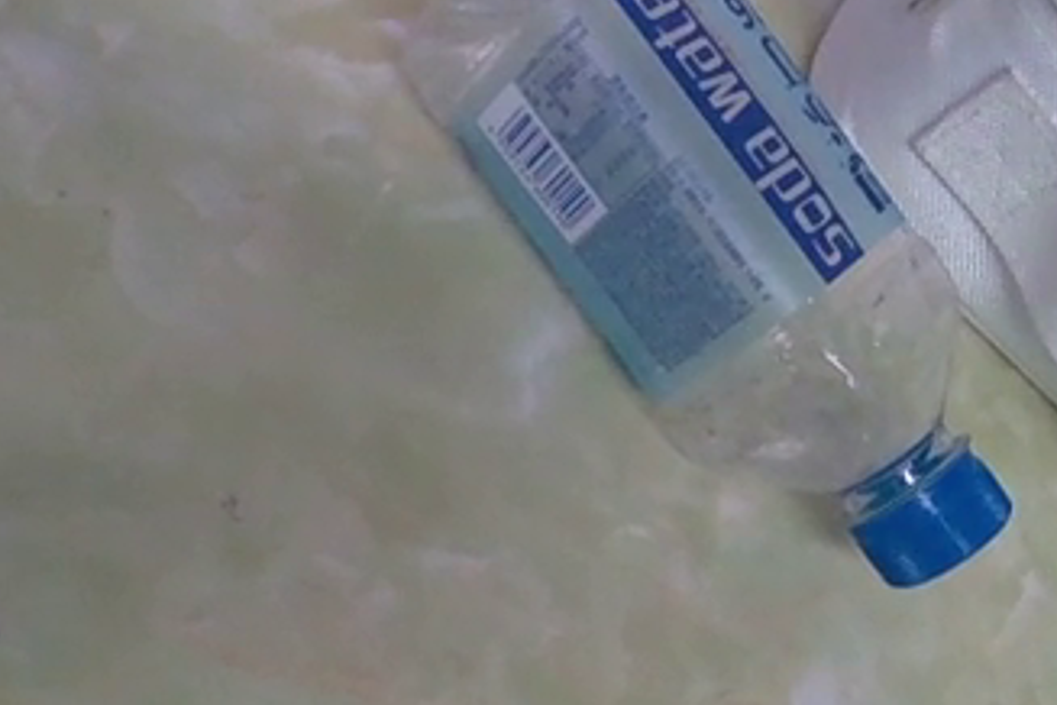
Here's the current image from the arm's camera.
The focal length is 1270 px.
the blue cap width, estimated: 20mm.
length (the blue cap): 32mm.
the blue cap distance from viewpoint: 263mm.
